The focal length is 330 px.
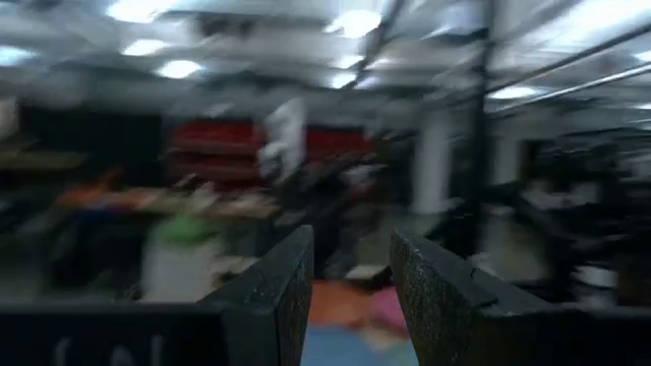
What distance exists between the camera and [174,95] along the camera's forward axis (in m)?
3.989

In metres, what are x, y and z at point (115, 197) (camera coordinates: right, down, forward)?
(-1.840, 0.102, 2.831)

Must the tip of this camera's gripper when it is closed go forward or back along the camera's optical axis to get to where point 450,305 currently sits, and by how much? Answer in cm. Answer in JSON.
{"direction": "back", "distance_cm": 4.3}

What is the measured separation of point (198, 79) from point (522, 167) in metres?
4.170

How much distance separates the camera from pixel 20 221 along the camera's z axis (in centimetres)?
314.8

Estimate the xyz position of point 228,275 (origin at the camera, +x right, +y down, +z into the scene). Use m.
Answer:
(-0.237, 0.212, 0.782)

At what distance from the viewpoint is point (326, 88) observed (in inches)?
167.25

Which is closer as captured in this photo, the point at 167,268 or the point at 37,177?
the point at 167,268

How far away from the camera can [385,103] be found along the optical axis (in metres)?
4.296

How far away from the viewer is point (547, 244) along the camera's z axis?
2.557 ft

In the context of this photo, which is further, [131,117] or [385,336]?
[131,117]

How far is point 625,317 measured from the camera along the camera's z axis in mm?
35

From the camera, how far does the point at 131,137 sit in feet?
11.665

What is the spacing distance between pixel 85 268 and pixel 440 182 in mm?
3867

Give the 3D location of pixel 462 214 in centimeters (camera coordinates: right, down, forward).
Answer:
(32.3, 6.7, 78.8)

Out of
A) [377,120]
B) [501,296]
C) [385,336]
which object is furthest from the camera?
[377,120]

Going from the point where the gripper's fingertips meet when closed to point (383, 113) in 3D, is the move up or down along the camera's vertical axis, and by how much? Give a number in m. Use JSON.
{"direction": "up", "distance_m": 0.964}

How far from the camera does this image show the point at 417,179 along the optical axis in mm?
4288

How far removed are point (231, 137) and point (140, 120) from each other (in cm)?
99.4

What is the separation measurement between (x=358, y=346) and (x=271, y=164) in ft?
7.814

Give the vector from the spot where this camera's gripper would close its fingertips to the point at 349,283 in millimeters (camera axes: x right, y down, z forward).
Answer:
(42, 215, 683)

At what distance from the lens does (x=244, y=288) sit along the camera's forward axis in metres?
0.065

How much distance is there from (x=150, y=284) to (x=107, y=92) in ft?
13.547

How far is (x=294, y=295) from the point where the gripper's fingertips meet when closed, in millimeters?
41

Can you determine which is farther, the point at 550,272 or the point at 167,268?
the point at 550,272

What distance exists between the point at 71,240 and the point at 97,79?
2.168 m

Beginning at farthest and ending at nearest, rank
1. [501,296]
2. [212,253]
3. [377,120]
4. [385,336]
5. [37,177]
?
[377,120] > [37,177] > [212,253] > [385,336] > [501,296]
